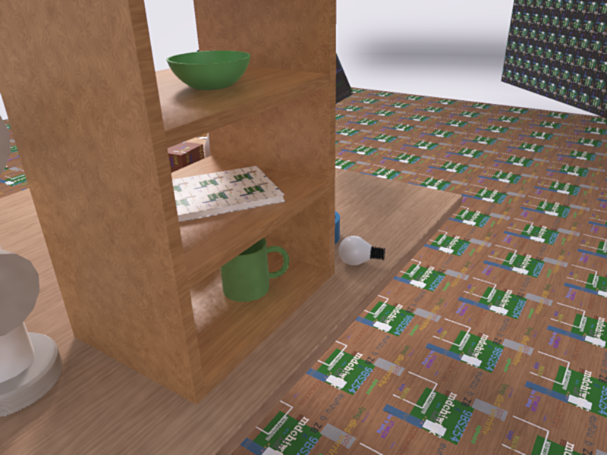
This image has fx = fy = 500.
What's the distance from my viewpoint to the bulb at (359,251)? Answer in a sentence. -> I'd say 91.5 cm.
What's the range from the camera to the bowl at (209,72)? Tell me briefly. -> Close to 62.4 cm.
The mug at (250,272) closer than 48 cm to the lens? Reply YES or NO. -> NO.
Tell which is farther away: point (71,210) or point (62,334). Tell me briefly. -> Point (62,334), I'd say.
